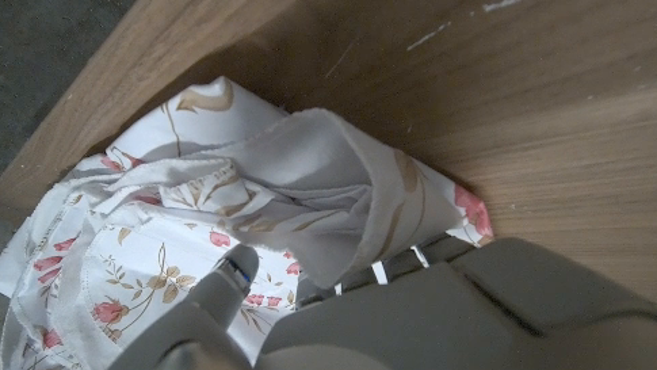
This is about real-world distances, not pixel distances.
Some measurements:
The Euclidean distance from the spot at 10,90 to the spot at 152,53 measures 36.4 in.
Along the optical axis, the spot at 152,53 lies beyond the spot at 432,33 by 1.3 in.
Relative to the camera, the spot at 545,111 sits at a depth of 5.2 in.
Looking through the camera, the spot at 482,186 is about 7.1 in away.
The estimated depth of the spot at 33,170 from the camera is 12.3 in.
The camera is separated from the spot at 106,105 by 7.5 in.
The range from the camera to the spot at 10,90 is 28.4 in.
